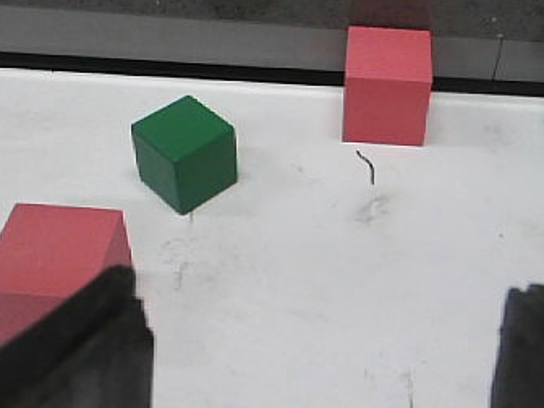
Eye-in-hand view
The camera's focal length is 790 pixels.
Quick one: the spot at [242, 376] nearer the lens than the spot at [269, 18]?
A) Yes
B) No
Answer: A)
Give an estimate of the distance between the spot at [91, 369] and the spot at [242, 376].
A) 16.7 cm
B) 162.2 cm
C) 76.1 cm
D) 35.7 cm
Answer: D)
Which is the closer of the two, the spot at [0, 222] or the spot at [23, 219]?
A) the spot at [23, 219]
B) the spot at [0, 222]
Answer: A)
